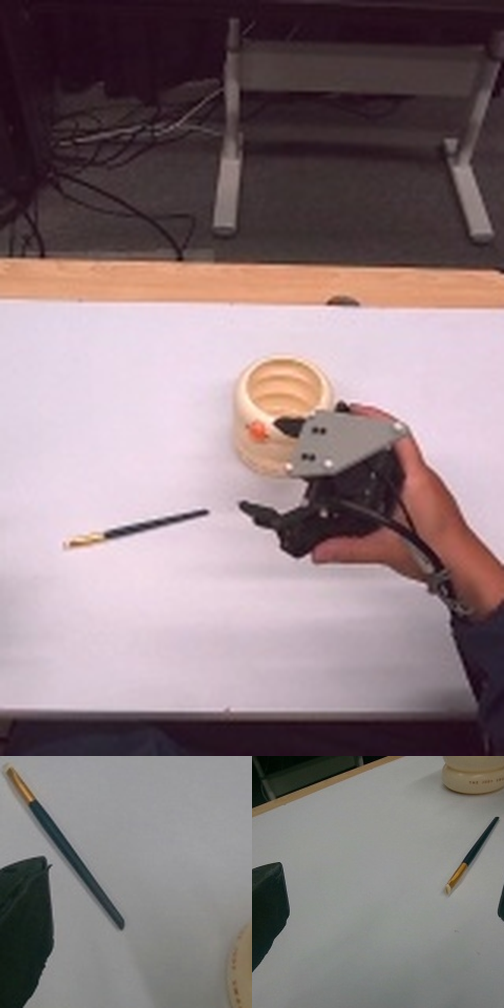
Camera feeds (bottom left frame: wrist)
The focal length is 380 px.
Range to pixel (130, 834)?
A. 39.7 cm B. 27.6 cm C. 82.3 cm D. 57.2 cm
B
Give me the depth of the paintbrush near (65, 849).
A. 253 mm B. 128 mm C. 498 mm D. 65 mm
A
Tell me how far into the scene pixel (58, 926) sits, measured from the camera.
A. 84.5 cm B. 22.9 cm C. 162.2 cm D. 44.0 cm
B
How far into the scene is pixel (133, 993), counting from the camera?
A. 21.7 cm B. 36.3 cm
A
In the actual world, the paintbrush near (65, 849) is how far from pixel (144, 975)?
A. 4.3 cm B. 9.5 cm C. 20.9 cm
B
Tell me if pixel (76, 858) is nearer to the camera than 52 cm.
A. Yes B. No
A
